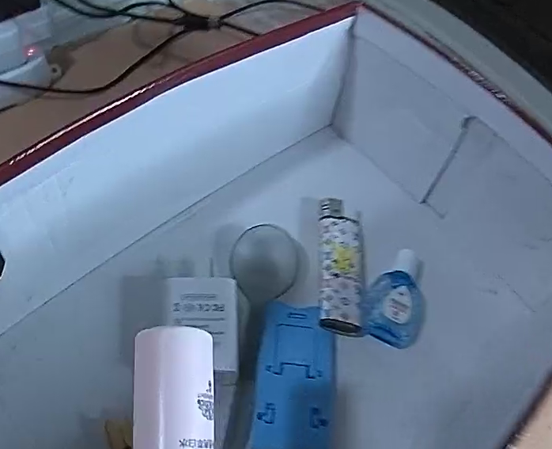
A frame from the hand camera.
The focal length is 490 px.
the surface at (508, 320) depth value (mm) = 275
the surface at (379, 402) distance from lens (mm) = 231
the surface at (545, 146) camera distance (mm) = 227
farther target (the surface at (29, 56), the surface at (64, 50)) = surface at (64, 50)
